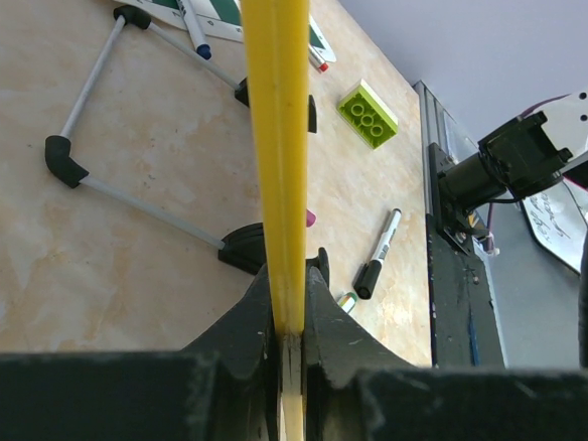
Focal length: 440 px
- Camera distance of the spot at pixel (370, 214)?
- 407 mm
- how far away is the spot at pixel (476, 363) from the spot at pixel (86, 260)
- 357 mm
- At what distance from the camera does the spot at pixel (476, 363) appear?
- 403 mm
